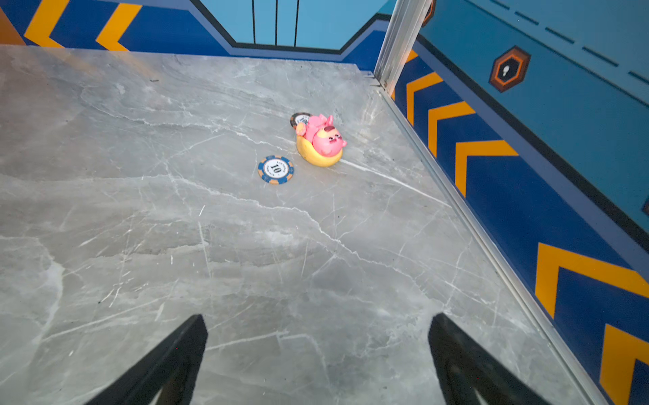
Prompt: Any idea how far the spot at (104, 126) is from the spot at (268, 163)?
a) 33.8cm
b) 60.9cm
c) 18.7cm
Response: c

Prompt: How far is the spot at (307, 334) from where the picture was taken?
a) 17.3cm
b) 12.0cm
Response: a

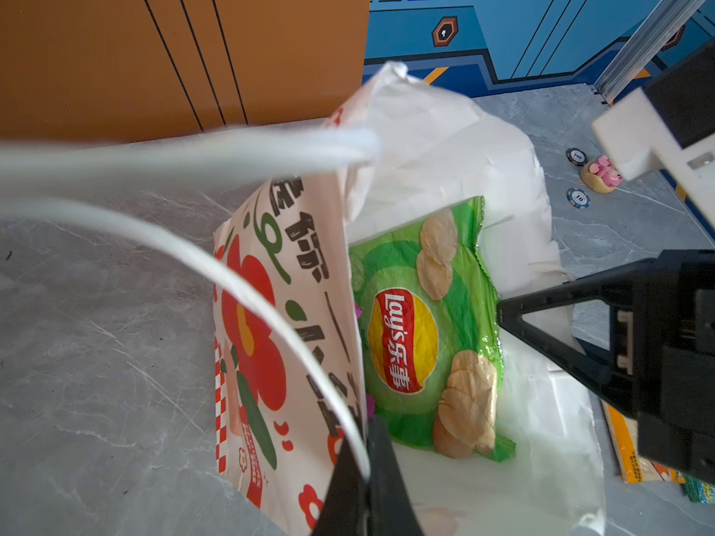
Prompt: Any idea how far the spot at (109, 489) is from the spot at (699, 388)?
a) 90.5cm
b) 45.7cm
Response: b

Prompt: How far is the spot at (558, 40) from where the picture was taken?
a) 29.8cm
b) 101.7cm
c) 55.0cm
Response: c

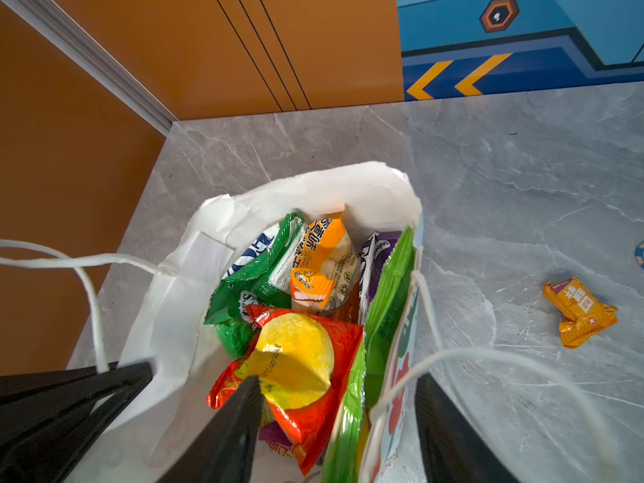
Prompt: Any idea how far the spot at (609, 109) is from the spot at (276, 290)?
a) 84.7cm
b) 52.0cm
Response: b

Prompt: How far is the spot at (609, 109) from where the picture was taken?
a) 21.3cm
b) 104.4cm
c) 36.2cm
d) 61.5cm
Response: c

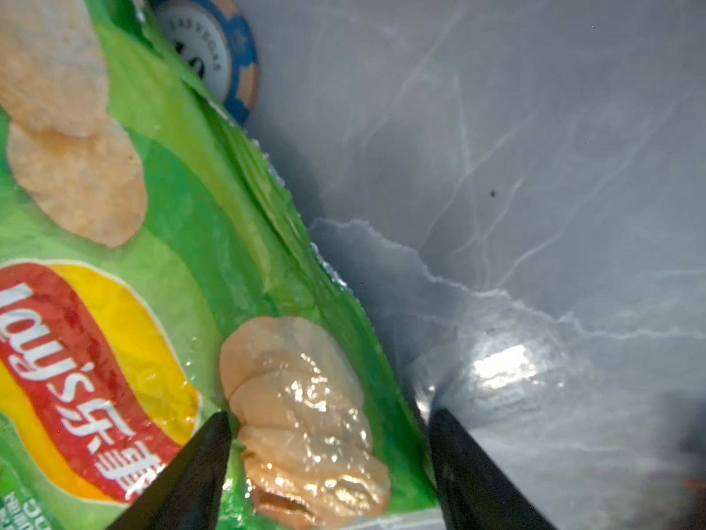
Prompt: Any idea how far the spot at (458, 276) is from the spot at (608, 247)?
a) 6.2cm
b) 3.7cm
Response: b

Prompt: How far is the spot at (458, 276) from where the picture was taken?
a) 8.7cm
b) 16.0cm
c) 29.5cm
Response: a

